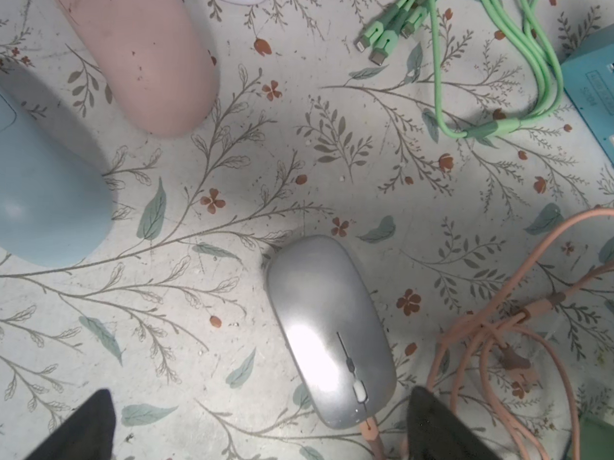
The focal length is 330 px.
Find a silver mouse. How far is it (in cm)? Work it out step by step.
Location: (333, 330)
Edge pixels: (296, 240), (373, 429)
Size in the image = √((373 - 296)² + (429 - 240)²) = 204 px
True size ≈ 12.7 cm
Depth = focal length · true size / size in the image = 330 · 12.7 / 204 = 20.5 cm
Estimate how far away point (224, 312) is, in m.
0.204
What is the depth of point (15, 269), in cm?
18.6
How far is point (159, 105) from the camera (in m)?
0.178
